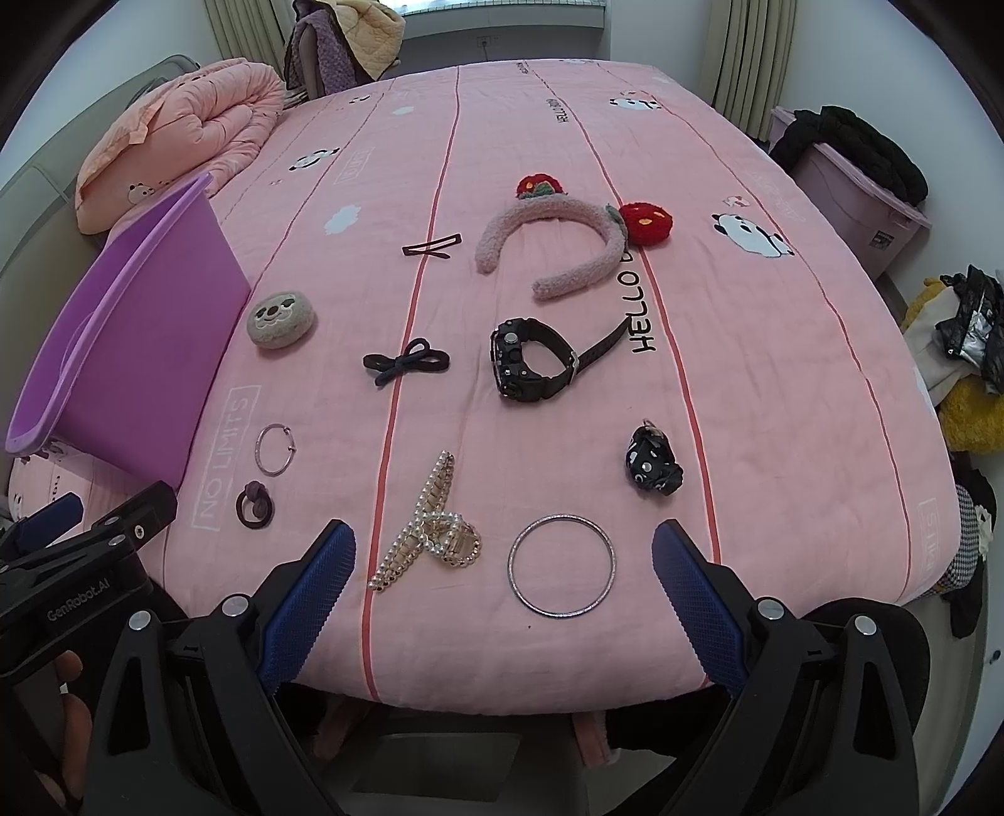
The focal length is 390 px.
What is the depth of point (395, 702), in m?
0.228
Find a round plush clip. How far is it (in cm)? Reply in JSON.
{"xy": [280, 318], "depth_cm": 32.9}
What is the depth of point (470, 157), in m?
0.526
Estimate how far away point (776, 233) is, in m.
0.392
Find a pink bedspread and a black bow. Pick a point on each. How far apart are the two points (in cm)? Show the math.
Pink bedspread: at (772, 364), depth ≈ 30.1 cm
Black bow: at (420, 355), depth ≈ 32.1 cm
Offset across the image ≈ 32.8 cm
Depth offset = 32.1 - 30.1 = 2.0 cm
Straight-line distance = √(offset across the image² + depth offset²) = √(32.8² + 2.0²) = 32.9 cm
